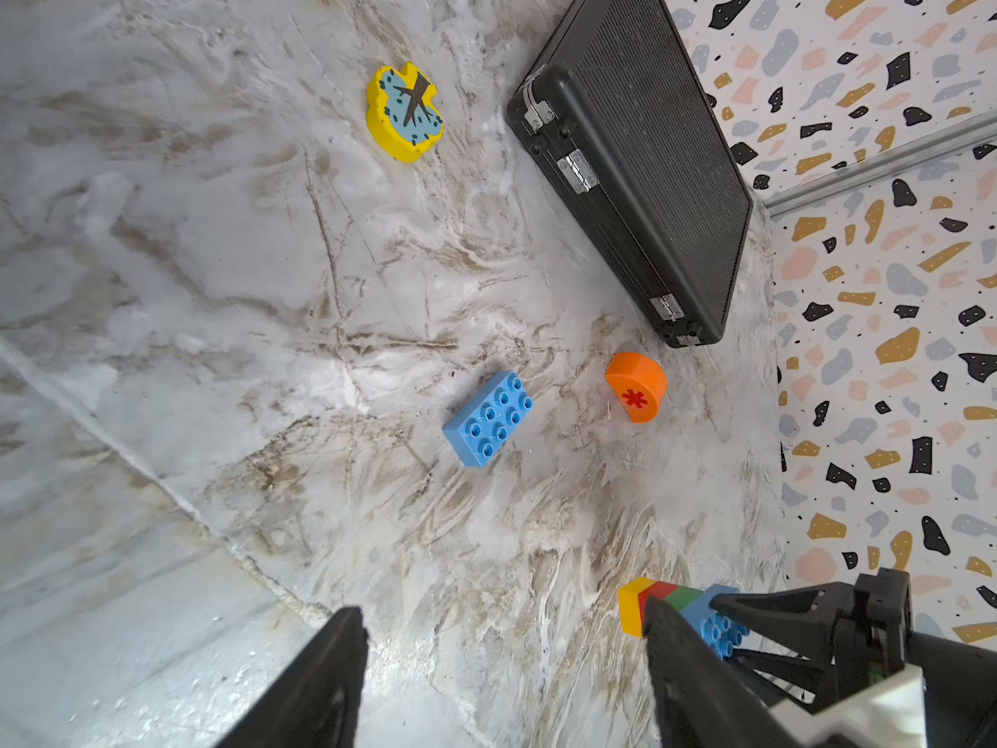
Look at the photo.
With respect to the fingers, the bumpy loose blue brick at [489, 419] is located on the left.
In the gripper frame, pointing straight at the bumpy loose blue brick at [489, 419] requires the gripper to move down.
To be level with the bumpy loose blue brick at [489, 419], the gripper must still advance 7.1 inches.
